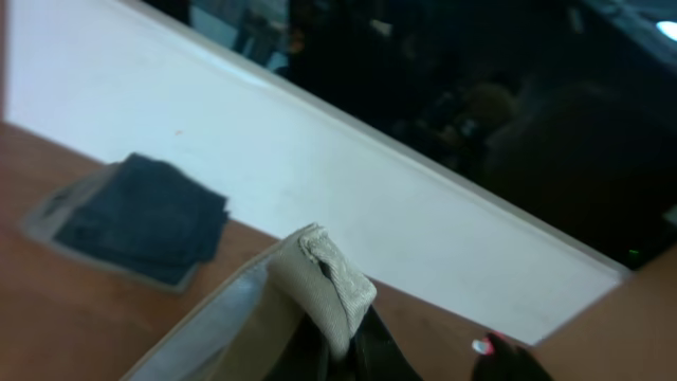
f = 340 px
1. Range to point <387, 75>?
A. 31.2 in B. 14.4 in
A
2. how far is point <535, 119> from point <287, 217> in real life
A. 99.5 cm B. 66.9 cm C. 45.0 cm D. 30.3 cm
B
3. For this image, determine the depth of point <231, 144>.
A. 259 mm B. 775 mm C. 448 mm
B
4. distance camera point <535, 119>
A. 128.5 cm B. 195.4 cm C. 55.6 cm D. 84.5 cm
D
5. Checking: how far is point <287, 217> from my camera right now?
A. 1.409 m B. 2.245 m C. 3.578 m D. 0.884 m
D
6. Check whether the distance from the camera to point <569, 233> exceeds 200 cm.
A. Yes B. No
B
